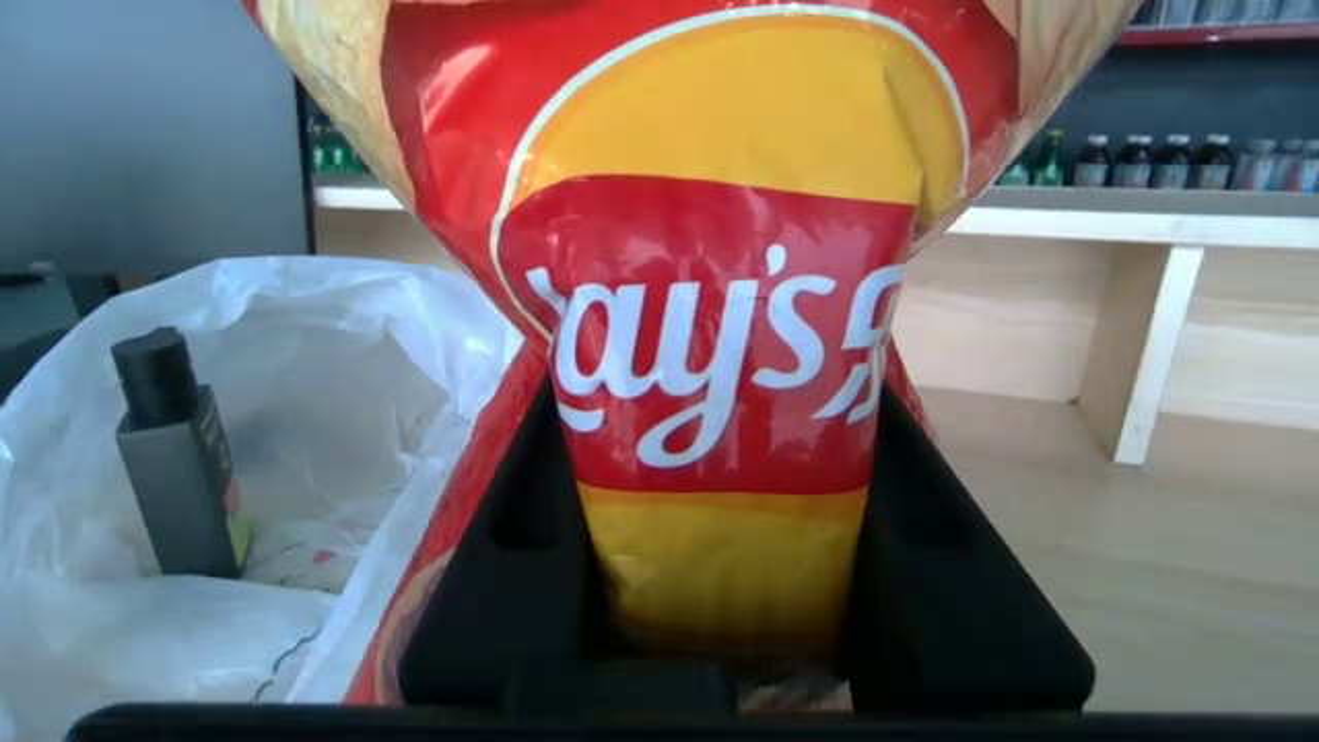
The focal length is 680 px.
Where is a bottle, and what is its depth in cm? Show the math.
Position in the image: (178, 464)
Opposite edges: (144, 336), (207, 575)
Span in pixels = √((207 − 144)² + (575 − 336)²) = 247 px
True span ≈ 13.8 cm
Distance from the camera = focal length × true span ÷ span in pixels = 680 × 13.8 ÷ 247 = 38.0 cm
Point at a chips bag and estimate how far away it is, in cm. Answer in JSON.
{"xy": [720, 392], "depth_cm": 6.8}
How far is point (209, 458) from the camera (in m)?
0.375
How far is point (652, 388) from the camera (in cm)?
6.8
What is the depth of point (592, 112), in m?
0.064
